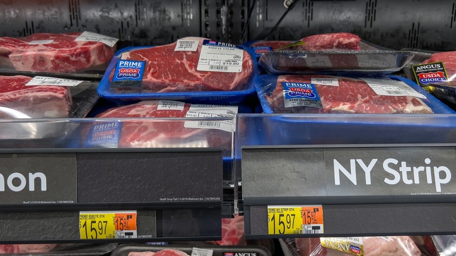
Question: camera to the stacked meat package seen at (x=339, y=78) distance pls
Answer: 78.3 cm

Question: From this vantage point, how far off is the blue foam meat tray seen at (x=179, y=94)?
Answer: 80.2 cm

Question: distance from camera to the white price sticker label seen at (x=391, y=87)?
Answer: 76.6 cm

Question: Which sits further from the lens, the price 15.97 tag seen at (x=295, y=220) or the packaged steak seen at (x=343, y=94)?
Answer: the packaged steak

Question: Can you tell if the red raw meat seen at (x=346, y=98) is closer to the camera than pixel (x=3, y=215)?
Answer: no

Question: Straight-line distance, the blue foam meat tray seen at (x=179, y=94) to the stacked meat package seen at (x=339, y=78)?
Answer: 22.0 cm

